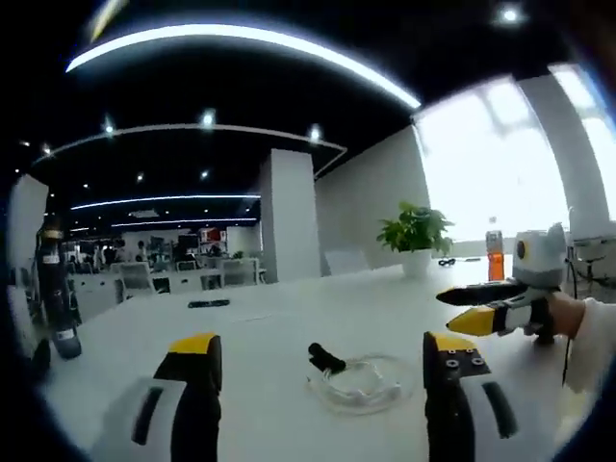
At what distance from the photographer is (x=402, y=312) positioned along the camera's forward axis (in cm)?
41.7

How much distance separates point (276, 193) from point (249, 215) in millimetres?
2342

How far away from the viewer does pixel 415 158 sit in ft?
7.15

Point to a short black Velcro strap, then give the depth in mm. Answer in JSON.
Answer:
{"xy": [325, 358], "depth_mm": 248}

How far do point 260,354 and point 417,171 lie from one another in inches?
100.19

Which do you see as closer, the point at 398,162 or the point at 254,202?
the point at 398,162

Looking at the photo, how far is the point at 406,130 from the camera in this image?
7.254ft

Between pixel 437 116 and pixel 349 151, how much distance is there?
158.1 cm

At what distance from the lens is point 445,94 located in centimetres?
160.7

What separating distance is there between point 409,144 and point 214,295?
8.692 feet

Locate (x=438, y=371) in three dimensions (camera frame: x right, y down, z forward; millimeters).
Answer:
(51, 55, 62)

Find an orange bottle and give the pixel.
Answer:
(494, 254)

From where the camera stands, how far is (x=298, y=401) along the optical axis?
161 millimetres

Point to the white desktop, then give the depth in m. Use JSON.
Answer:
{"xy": [290, 318], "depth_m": 0.464}

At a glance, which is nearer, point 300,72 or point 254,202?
point 300,72

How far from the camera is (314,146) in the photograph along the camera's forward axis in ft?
9.82

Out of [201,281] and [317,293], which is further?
[201,281]

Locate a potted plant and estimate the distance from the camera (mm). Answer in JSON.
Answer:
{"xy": [416, 234], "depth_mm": 782}

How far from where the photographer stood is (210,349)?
82 mm

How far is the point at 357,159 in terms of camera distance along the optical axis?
3.00 m

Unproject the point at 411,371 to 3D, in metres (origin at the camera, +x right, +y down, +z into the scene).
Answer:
(0.113, 0.155, 0.191)
